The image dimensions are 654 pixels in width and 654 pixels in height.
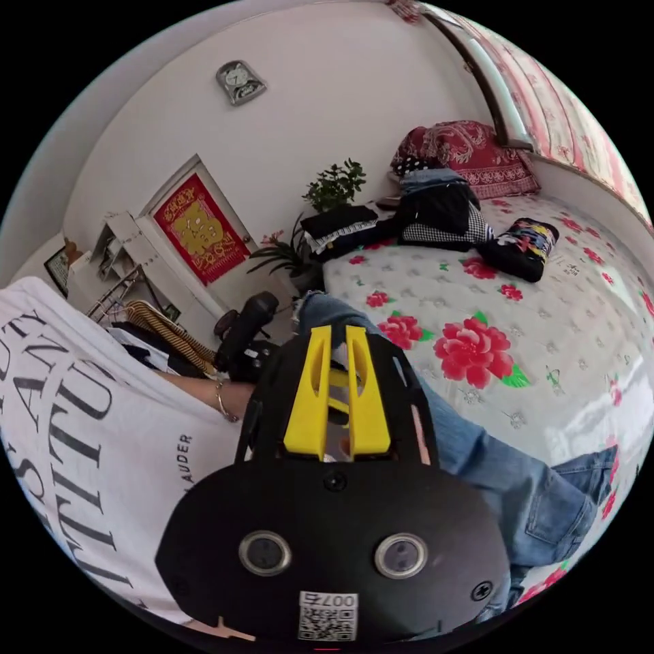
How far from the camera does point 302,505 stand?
0.128ft

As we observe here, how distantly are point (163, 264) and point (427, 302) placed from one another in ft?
7.822

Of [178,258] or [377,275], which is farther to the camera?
[178,258]

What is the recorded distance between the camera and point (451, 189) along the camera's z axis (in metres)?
0.619

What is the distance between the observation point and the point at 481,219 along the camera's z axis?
0.593 metres

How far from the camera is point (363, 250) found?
3.264 ft

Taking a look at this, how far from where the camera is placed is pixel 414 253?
0.806 m

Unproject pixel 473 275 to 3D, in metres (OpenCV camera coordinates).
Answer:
(0.538, -0.227, 0.584)

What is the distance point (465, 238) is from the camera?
64.2cm

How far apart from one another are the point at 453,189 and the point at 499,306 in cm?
59.5

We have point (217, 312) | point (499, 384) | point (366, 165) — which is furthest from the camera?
point (217, 312)

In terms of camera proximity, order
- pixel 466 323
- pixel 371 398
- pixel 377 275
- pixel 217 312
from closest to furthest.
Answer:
pixel 371 398
pixel 466 323
pixel 377 275
pixel 217 312

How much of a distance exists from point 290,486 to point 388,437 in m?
0.037

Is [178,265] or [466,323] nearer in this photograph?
[466,323]

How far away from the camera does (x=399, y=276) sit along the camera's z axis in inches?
29.12

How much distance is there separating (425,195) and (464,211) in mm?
206

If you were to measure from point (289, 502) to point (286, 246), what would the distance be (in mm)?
1780

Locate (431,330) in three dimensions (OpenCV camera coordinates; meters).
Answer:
(0.299, -0.016, 0.523)

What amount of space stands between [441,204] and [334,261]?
0.628 metres

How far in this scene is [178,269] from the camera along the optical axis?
159.0 centimetres

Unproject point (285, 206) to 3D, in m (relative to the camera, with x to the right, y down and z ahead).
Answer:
(-0.385, -1.119, 1.417)

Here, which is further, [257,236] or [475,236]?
[257,236]

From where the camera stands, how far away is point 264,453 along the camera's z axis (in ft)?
0.189
